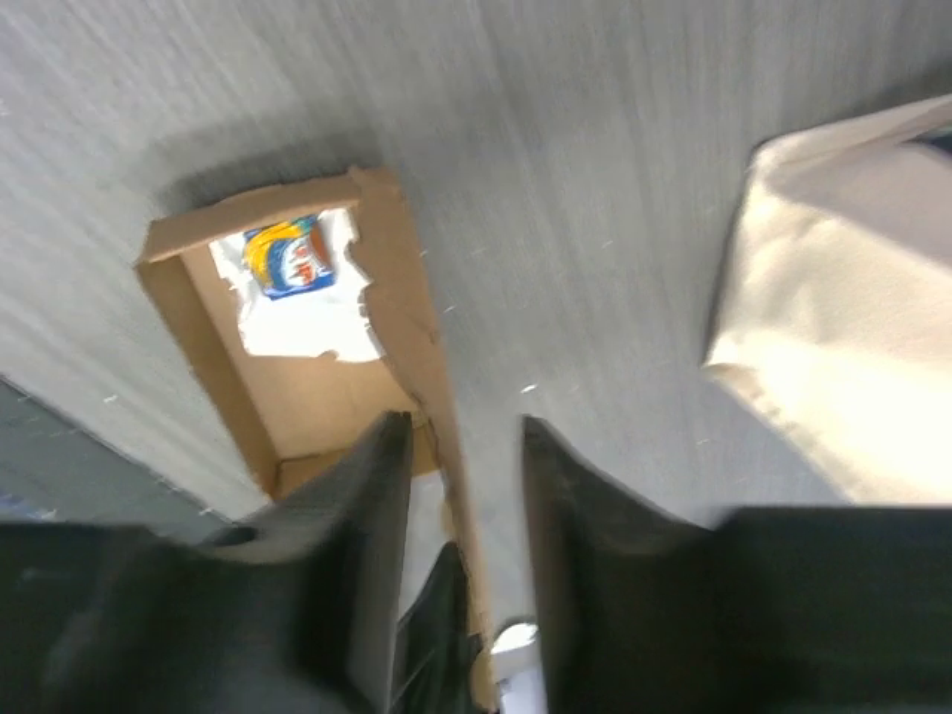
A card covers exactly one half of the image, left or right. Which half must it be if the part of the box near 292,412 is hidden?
left
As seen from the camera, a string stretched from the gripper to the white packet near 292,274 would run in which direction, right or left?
left
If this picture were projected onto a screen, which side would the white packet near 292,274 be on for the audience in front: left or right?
left
